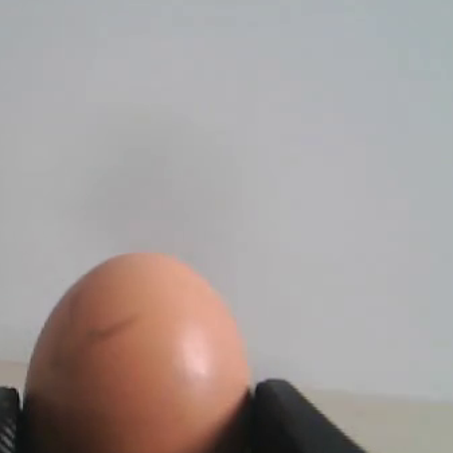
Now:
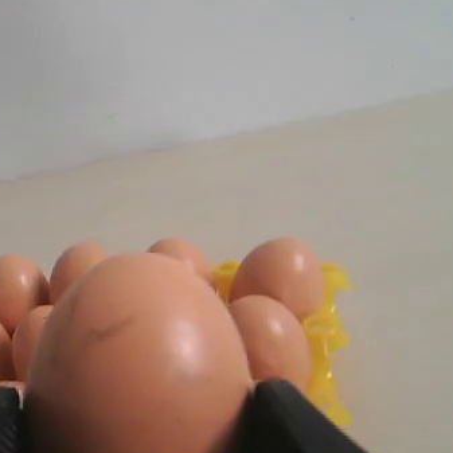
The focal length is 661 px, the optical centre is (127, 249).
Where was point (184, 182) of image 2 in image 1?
hidden
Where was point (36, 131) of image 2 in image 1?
hidden
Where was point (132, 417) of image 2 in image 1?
moved
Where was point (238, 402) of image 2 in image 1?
moved
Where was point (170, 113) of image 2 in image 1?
[288, 367]
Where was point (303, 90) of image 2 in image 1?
[415, 383]
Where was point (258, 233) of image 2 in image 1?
out of view
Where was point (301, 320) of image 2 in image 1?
out of view
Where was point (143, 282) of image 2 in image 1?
moved
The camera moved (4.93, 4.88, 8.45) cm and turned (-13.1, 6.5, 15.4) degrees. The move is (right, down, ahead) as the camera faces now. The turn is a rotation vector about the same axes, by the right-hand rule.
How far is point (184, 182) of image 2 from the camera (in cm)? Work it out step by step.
In image 1: hidden, so can't triangulate
Depth by eye: about 53.7 cm
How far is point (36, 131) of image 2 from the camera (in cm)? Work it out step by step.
In image 1: hidden, so can't triangulate
Depth by eye: about 59.3 cm
